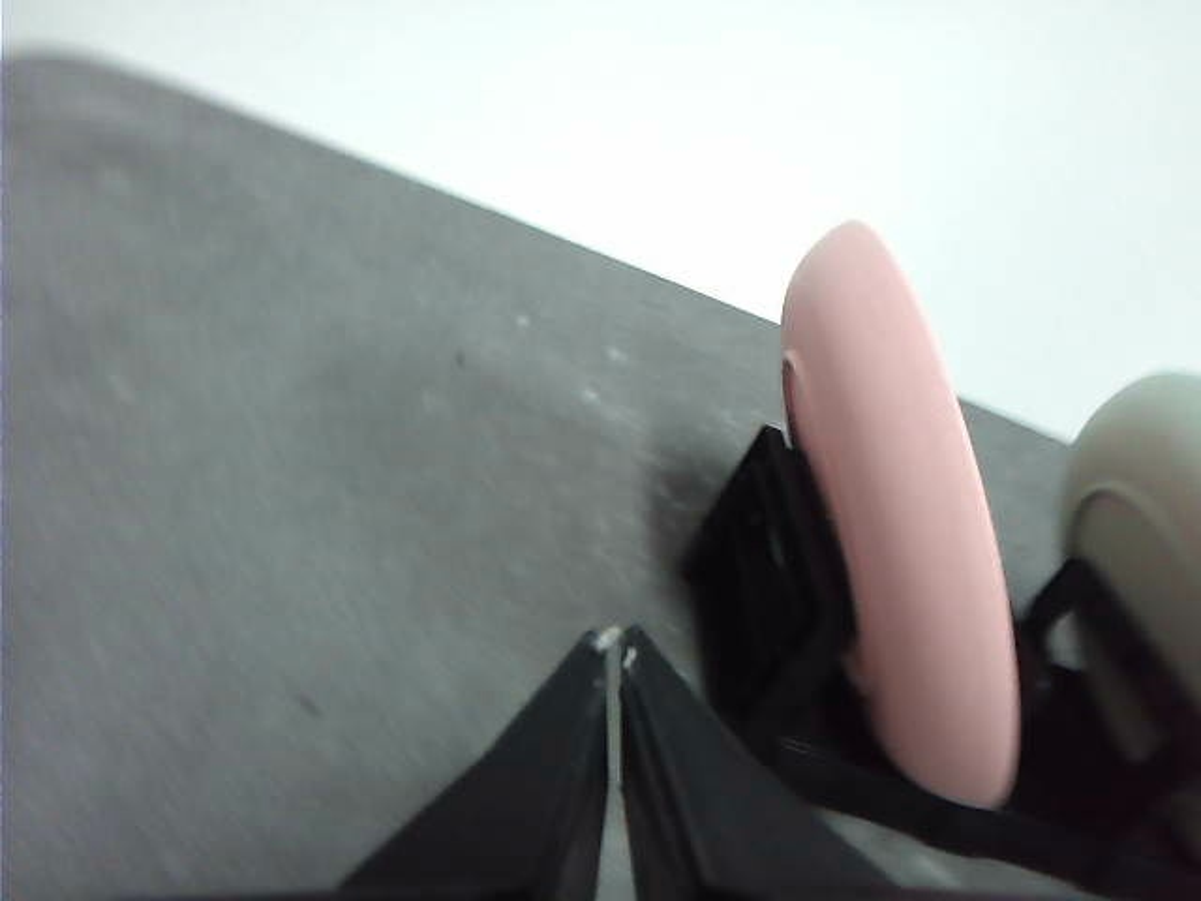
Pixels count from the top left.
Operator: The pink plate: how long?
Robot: ~18cm
